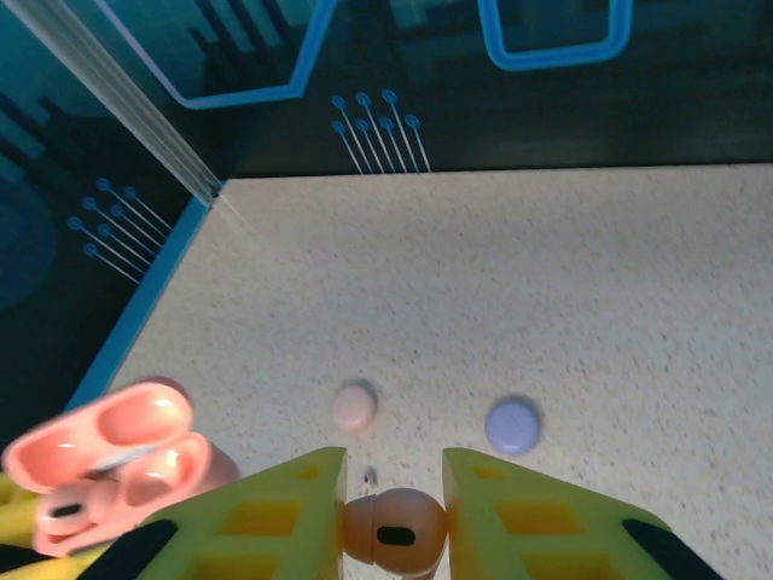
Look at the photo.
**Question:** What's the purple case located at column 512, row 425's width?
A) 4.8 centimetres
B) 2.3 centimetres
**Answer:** A)

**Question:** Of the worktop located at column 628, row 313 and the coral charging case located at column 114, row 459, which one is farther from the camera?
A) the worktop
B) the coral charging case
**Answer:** A)

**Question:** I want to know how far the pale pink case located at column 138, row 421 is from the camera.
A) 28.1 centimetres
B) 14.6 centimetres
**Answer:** B)

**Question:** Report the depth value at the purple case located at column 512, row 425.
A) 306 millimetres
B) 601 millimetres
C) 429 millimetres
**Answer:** C)

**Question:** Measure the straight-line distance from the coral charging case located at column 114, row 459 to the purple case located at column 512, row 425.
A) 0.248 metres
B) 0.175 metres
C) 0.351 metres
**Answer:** C)

